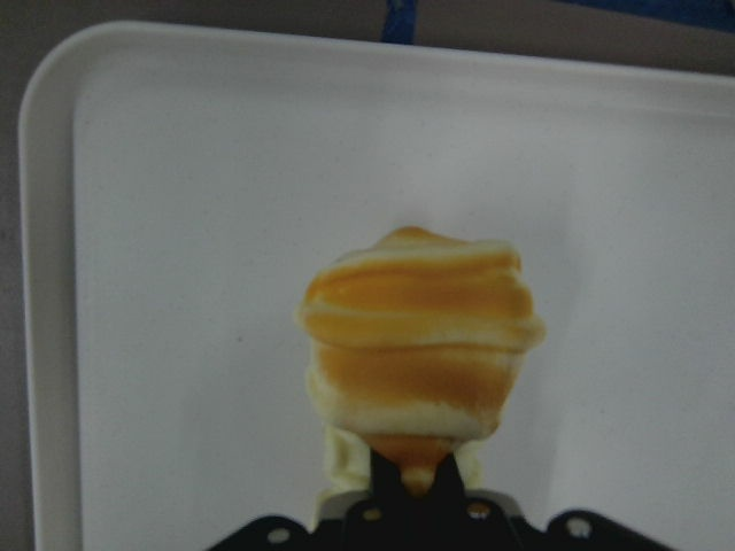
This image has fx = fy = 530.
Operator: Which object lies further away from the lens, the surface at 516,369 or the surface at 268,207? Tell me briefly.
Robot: My answer is the surface at 268,207.
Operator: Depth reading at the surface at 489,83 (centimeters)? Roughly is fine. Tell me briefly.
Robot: Approximately 17cm.
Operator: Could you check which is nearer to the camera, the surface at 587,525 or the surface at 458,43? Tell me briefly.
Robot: That would be the surface at 587,525.
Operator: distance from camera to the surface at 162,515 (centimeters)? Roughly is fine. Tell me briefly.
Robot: The surface at 162,515 sits about 19cm away.
